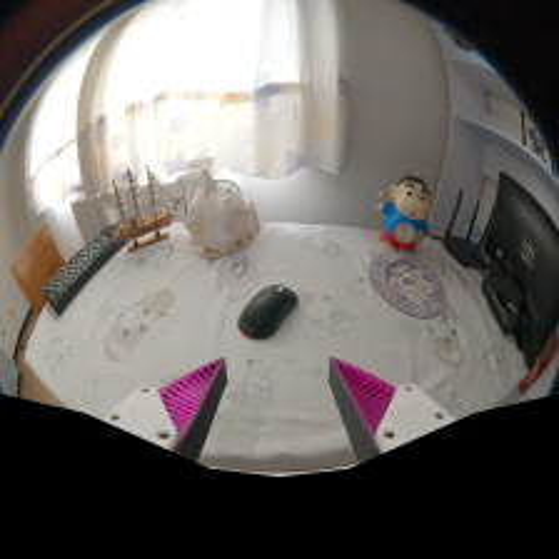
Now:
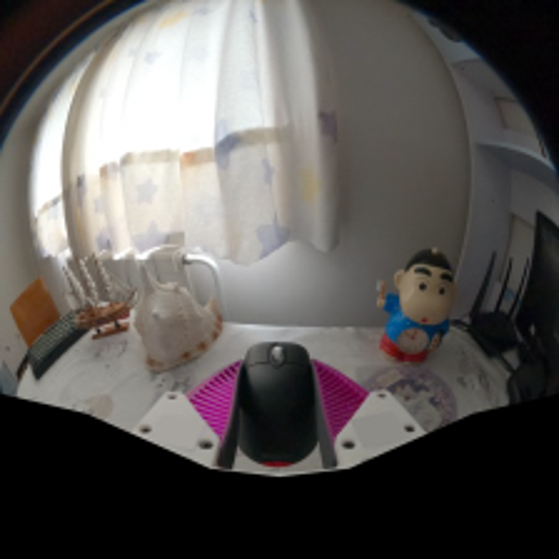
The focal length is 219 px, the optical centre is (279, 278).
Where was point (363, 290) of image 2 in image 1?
[358, 210]
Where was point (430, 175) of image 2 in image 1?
[414, 131]
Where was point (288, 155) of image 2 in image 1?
[307, 103]
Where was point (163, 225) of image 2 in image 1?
[190, 153]
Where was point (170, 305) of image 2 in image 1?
[231, 198]
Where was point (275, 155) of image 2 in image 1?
[299, 103]
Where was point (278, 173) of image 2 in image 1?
[300, 115]
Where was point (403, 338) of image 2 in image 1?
[397, 231]
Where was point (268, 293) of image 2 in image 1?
[281, 210]
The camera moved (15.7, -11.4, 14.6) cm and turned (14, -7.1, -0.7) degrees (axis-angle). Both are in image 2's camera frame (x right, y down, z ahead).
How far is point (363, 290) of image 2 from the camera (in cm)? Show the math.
Match in image 1: (358, 210)
Lens distortion: too large to triangulate
Depth ≈ 68.6 cm
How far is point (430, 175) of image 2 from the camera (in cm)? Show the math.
Match in image 1: (414, 131)
Lens distortion: too large to triangulate
Depth ≈ 47.7 cm
